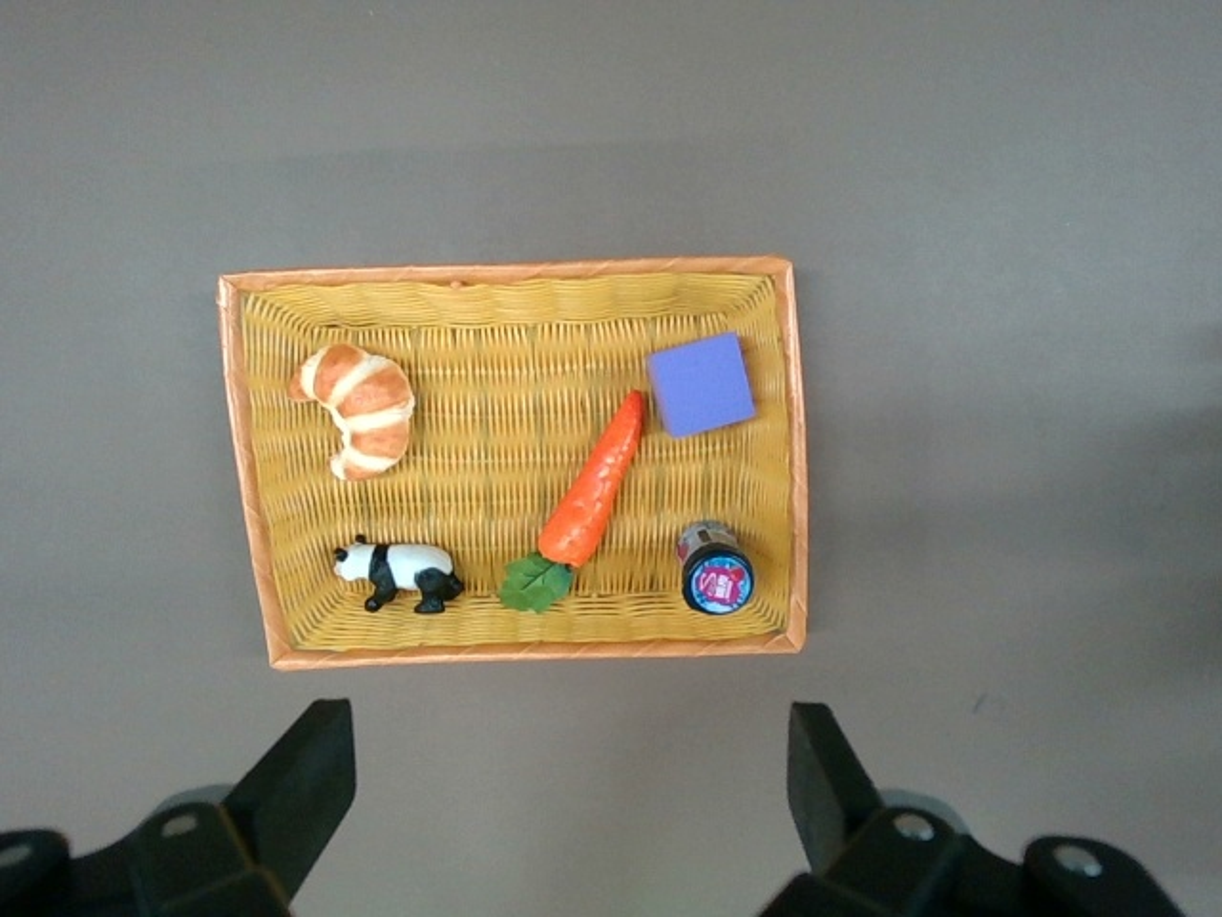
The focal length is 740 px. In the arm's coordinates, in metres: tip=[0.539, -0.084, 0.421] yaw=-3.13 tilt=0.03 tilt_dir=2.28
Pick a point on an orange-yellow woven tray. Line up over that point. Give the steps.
Orange-yellow woven tray: at (506, 274)
Spot straight below the gripper: (594, 494)
Offset right in the image ~ -0.054 m
Offset up in the image ~ 0.156 m
Image right, in the arm's axes = (cos(yaw), sin(yaw)) = (cos(-3.13), sin(-3.13)) = (-1.000, -0.012)
Image up, in the arm's axes = (-sin(yaw), cos(yaw)) = (0.012, -1.000)
Move = offset right * image right + offset up * image up = -0.054 * (-1.000, -0.012) + 0.156 * (0.012, -1.000) = (0.056, -0.155) m
Target = tip + move = (0.539, -0.084) + (0.056, -0.155) = (0.595, -0.239) m
Length of the move = sqrt(0.056**2 + (-0.155)**2) = 0.165 m
Lined up already (within 0.02 m)? 0.165 >= 0.02, so no
